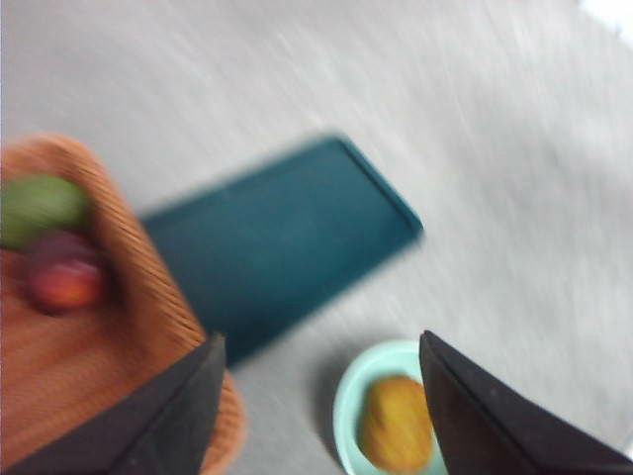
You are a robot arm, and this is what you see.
Along the gripper's forward direction, how far do the fingertips have left to the plate @ column 277, row 247?
A) 12 in
B) 7 in
C) 4 in
Answer:
A) 12 in
After going 4 in forward, am I still short of the bowl @ column 351, row 397?
A) No
B) Yes
Answer:
B) Yes
The plate @ column 277, row 247, left or right of the fingertips, and how much?
A) left 2 in
B) right 2 in
Answer:
A) left 2 in
vertical distance from gripper axis to the bowl @ column 351, row 397 (end-effector frame)?
A) up 7 in
B) down 7 in
Answer:
B) down 7 in
